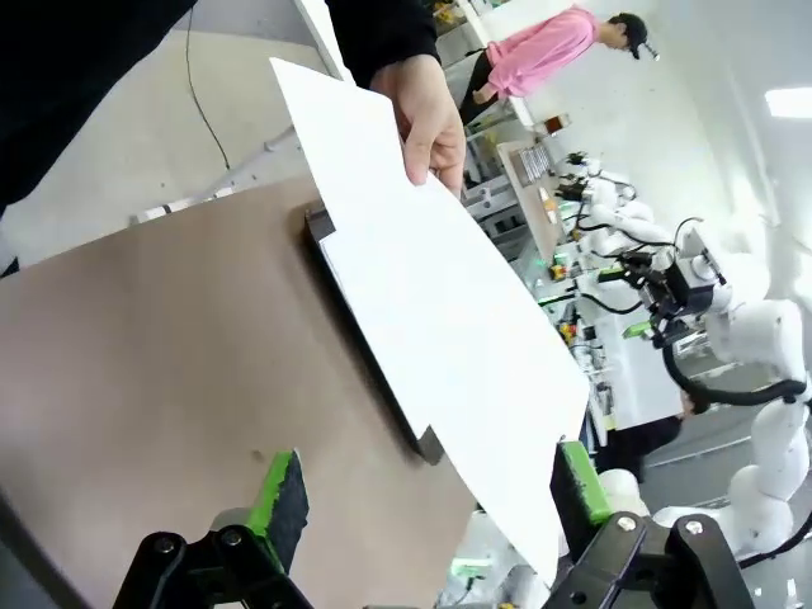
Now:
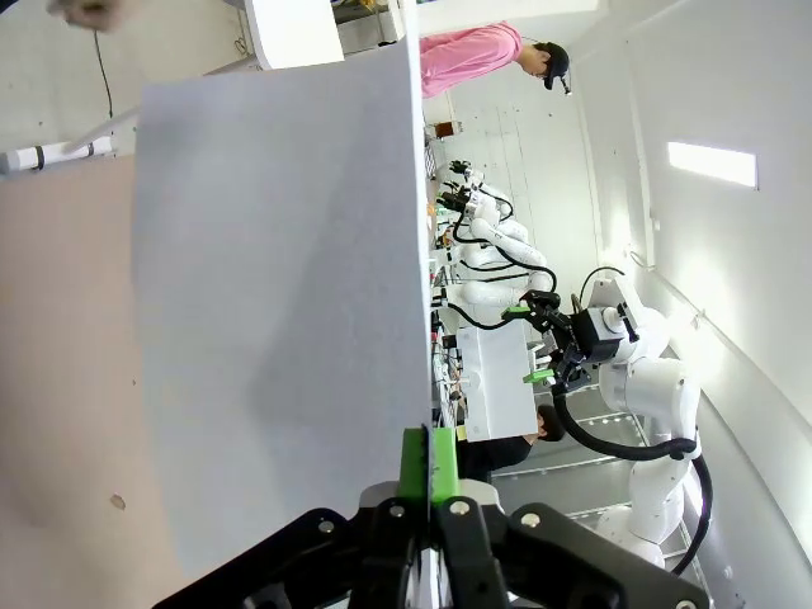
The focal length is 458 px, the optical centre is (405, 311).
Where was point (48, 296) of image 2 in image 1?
[194, 297]
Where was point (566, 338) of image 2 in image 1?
[661, 292]
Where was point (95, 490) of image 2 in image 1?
[239, 444]
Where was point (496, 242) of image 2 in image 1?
[618, 225]
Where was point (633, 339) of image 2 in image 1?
[722, 283]
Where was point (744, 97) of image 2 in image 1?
out of view
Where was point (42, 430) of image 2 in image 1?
[194, 396]
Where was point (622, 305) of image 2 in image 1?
[704, 251]
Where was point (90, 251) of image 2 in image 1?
[225, 263]
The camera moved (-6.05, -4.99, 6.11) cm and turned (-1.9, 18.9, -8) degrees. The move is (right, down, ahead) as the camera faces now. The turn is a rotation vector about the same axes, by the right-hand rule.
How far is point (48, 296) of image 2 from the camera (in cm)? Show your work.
Match in image 1: (194, 297)
Lens distortion: too large to triangulate
Depth by eye ≈ 25.1 cm
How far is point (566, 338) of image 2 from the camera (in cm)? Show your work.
Match in image 1: (661, 292)
Lens distortion: too large to triangulate
Depth by eye ≈ 60.4 cm
